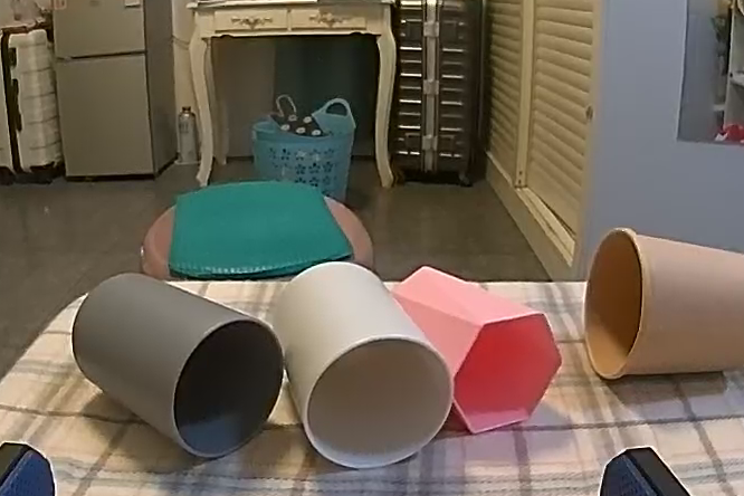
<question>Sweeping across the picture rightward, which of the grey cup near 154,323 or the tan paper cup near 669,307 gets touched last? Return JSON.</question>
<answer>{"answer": "the tan paper cup"}</answer>
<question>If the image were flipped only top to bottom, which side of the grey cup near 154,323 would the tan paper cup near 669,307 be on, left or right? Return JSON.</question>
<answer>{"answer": "right"}</answer>
